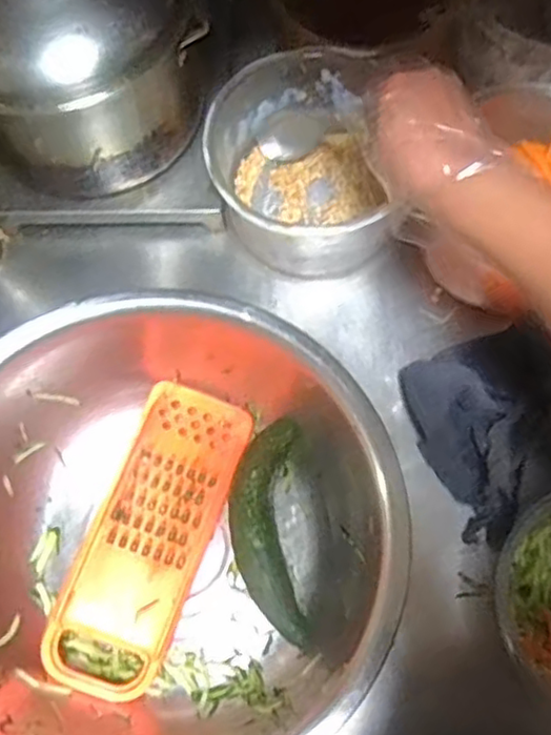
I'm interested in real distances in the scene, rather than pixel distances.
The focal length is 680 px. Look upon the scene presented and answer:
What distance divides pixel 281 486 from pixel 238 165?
30.0cm

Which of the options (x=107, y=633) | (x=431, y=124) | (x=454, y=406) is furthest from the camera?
(x=454, y=406)

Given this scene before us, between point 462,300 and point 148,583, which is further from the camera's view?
point 462,300

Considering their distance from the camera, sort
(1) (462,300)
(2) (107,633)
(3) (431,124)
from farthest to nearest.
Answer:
(1) (462,300) → (2) (107,633) → (3) (431,124)

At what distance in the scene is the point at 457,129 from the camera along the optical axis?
1.457 ft

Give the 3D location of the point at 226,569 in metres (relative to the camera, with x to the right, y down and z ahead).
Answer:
(-0.040, 0.166, 0.544)

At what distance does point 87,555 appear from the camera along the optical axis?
1.648 feet

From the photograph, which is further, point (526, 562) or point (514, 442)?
point (514, 442)

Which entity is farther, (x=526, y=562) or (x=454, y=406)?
(x=454, y=406)

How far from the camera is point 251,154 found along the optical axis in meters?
0.65

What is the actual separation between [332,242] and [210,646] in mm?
343

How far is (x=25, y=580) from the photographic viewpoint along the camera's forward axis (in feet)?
1.73

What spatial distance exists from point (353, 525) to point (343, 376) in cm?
11.9

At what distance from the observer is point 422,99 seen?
0.45 m

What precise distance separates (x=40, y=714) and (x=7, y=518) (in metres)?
0.15

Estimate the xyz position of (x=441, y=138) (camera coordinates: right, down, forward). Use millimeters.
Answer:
(105, -144, 438)

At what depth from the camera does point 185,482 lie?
532 millimetres

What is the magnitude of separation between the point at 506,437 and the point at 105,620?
337 mm

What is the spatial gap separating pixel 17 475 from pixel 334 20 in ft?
1.86

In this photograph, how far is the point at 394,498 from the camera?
17.24 inches

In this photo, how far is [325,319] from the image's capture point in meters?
0.61

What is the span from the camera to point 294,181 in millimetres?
652

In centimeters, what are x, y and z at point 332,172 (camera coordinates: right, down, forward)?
(5.4, -18.3, 65.5)
